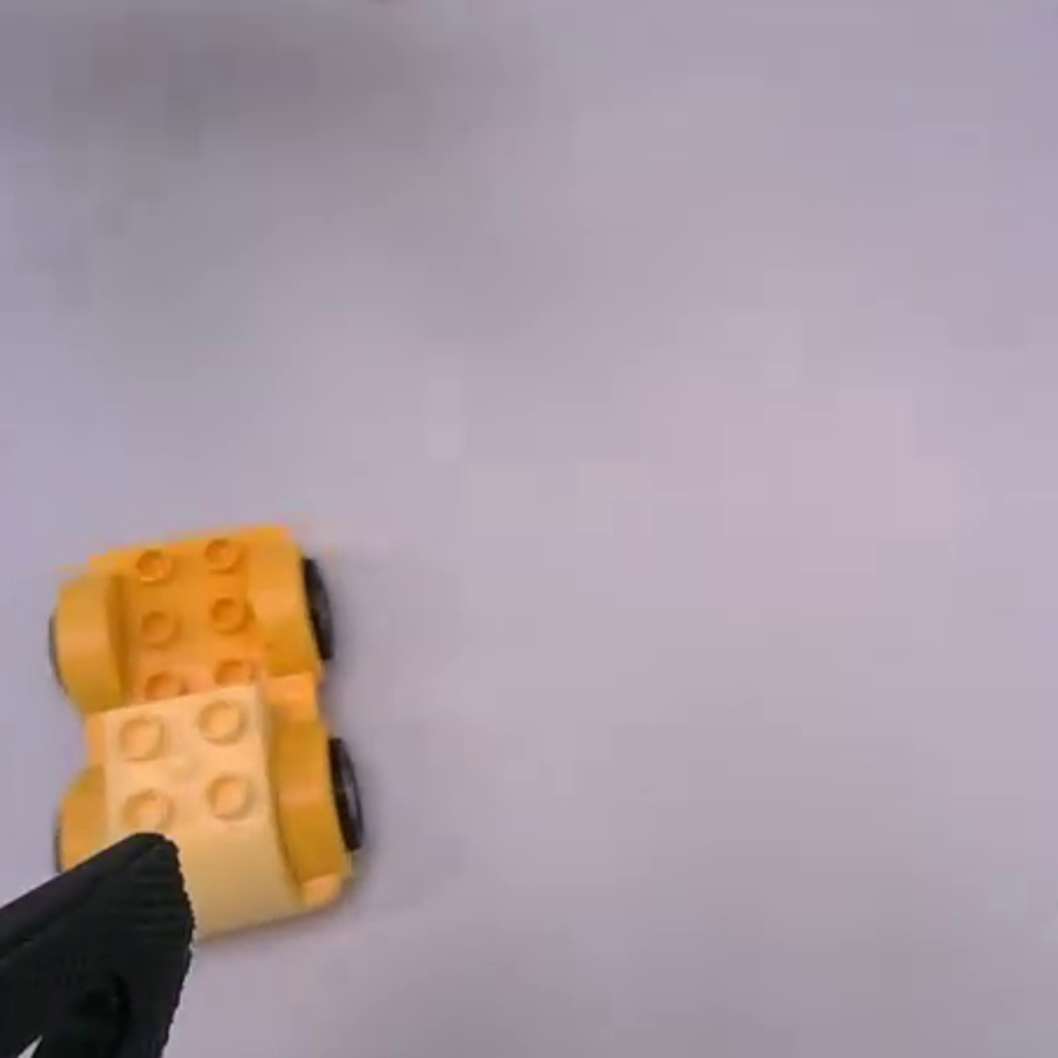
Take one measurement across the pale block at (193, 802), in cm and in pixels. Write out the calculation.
Real span ~ 5.0 cm
Opposite edges: (176, 698), (215, 933)
Span in the image = sqrt((215 - 176)**2 + (933 - 698)**2) = 238 px
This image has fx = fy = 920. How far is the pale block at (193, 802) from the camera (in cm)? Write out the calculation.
Distance from the camera = focal length * real span / span in the image = 920 * 5.0 / 238 = 19.3 cm
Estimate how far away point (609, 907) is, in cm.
22.6
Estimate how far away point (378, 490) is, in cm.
26.4
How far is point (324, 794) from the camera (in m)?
0.198
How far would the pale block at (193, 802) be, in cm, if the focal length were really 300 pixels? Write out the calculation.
Distance from the camera = focal length * real span / span in the image = 300 * 5.0 / 238 = 6.3 cm
